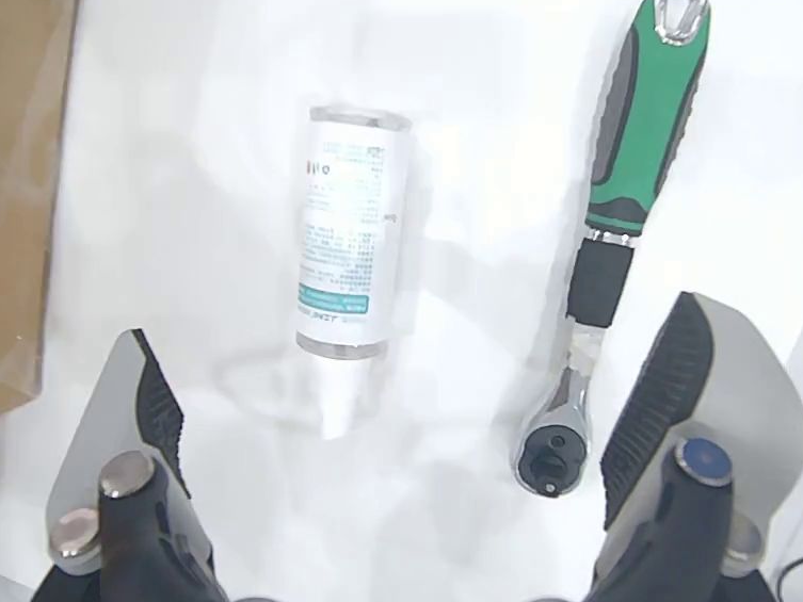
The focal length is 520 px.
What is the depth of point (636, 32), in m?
0.177
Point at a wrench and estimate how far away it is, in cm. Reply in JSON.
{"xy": [637, 184], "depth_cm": 18.8}
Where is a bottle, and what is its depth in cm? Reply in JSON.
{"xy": [349, 230], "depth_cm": 19.4}
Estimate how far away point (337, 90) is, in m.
0.219
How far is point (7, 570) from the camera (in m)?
0.311
